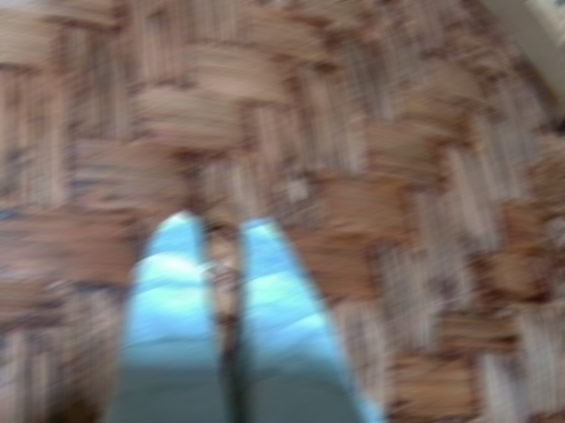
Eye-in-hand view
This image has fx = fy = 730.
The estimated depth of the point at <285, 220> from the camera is 14.1 centimetres.
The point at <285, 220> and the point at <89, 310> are 4.3 centimetres apart.
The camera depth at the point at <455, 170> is 17.0 centimetres.
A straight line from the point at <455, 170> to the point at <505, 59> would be 4.3 centimetres long.
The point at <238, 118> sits 14.4 centimetres from the camera.
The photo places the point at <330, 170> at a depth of 15.1 centimetres.
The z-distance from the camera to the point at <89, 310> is 11.6 centimetres.
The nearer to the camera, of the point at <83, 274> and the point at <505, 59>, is the point at <83, 274>.
